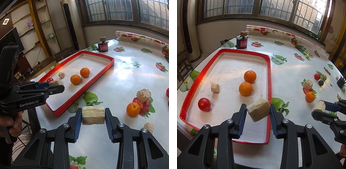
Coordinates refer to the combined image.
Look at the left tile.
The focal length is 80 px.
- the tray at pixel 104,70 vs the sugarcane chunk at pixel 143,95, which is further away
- The tray
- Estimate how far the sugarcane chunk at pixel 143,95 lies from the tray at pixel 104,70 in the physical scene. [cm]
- 15.7cm
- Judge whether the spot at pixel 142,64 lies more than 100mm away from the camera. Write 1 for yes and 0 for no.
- 1
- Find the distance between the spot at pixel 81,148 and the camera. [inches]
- 5.4in
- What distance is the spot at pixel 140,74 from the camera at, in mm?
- 246mm
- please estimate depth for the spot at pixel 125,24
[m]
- 0.956m
